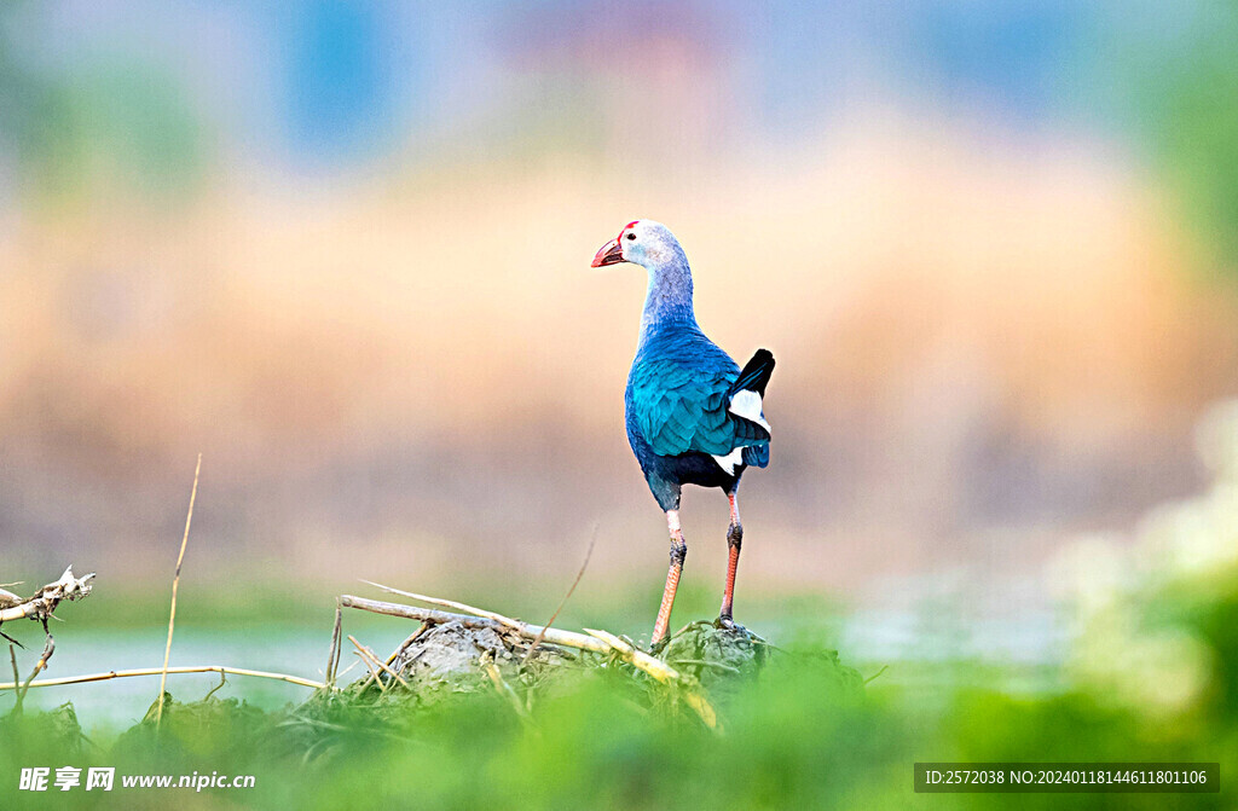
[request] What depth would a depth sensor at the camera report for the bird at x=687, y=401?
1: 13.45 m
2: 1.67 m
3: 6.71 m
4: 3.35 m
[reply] 2
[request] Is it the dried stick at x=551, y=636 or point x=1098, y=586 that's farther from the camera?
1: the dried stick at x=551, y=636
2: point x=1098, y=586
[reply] 1
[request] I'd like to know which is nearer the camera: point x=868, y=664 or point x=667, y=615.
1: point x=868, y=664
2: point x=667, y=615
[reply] 1
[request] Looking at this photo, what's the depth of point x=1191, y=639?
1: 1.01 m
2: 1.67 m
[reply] 1
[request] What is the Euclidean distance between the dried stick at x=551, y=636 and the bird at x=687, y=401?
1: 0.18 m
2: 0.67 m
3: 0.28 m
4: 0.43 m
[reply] 3
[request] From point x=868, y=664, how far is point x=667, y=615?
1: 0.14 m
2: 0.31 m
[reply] 2
